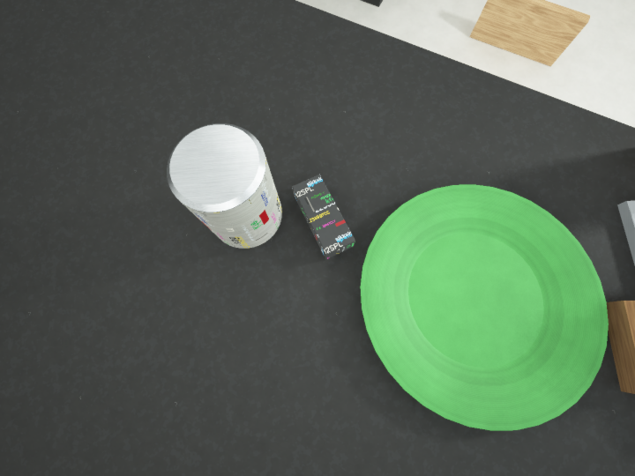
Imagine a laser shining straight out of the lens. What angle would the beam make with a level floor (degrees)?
Roughly 73 degrees.
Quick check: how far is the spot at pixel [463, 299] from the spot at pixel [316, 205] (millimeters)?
Roughly 168 mm.
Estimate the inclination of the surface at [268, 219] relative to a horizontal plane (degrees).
Roughly 90 degrees.
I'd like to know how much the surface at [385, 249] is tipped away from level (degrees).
Roughly 15 degrees.
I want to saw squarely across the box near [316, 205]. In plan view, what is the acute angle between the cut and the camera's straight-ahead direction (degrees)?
Roughly 64 degrees.
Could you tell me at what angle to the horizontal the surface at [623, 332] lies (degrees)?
Roughly 90 degrees.
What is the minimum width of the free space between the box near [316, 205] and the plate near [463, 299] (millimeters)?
Roughly 14 mm.
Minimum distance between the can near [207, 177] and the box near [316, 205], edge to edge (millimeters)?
Roughly 16 mm.
